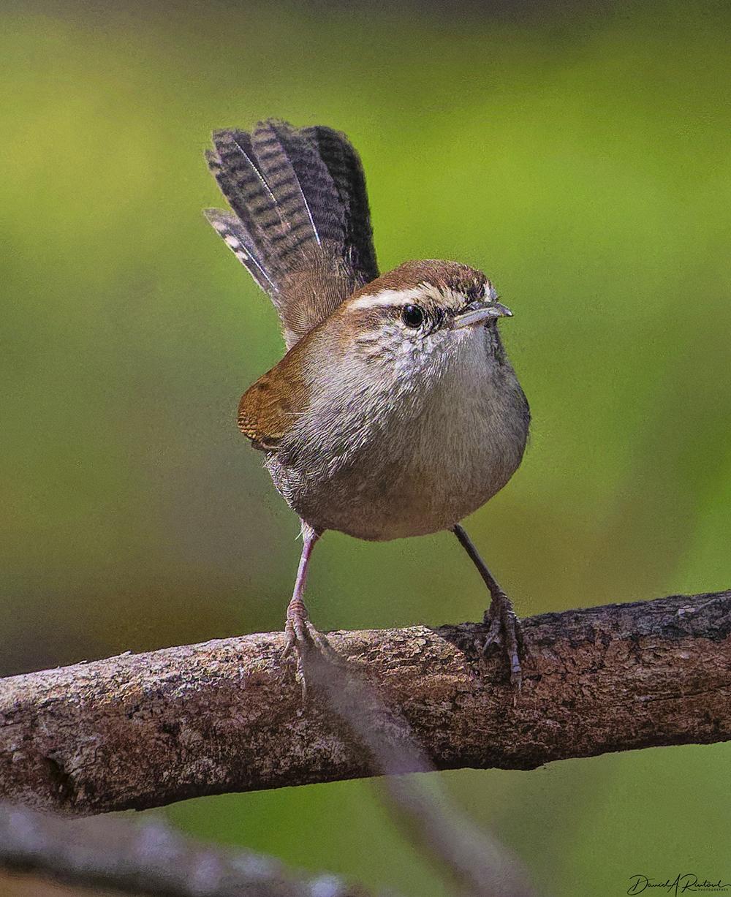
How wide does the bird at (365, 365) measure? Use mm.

55

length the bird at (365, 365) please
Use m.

0.118

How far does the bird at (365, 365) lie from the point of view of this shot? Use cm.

25.7

